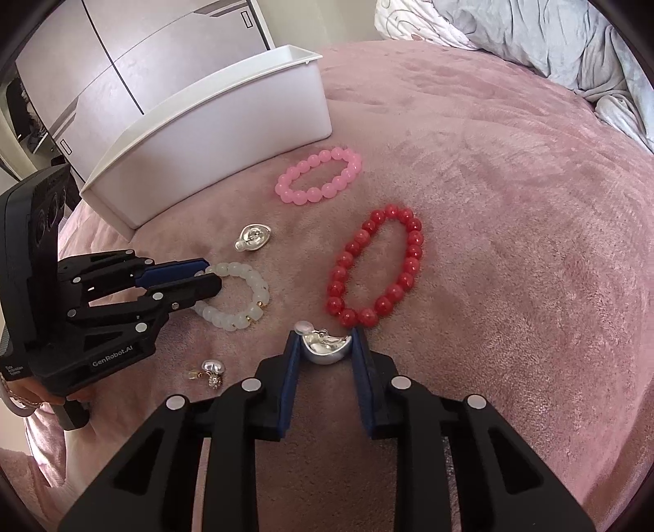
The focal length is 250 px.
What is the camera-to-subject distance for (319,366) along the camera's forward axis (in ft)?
0.372

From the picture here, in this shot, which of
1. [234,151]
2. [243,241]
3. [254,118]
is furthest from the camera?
[234,151]

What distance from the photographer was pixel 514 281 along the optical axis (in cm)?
10.3

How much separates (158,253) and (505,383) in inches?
10.89

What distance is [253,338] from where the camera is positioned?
135mm

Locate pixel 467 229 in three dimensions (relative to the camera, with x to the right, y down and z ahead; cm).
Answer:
(8.5, -2.6, 13.4)

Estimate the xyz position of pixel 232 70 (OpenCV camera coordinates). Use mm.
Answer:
(-136, -288, 255)

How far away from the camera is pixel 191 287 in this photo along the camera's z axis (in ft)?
0.481

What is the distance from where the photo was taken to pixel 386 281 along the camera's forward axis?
13.4 cm

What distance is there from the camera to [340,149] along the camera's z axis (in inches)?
8.60

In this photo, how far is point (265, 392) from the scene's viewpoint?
76mm

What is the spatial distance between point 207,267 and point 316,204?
3.79 inches

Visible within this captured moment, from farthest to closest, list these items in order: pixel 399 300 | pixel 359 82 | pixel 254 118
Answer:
pixel 359 82
pixel 254 118
pixel 399 300

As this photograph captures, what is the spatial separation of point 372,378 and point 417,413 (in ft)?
0.074

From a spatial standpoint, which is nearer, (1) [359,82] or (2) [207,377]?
(2) [207,377]

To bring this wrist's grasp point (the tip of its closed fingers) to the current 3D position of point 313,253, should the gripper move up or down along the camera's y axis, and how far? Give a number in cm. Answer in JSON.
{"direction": "up", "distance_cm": 4.8}

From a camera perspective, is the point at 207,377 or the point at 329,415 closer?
the point at 329,415

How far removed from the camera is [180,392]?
0.406 ft

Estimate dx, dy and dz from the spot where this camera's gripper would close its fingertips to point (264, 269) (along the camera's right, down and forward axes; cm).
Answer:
(-4.3, -3.8, 3.3)

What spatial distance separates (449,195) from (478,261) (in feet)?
0.188

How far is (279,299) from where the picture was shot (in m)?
0.146

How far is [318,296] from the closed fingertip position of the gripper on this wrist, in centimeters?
2.6

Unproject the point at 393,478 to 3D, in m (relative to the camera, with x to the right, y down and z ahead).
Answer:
(0.026, 0.081, 0.072)

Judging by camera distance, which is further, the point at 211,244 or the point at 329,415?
the point at 211,244

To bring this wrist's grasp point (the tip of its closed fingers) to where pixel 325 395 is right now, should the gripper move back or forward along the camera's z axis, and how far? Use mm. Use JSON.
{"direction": "back", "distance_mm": 27}

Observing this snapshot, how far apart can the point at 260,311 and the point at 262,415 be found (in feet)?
0.271

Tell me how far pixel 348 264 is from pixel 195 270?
11.5 centimetres
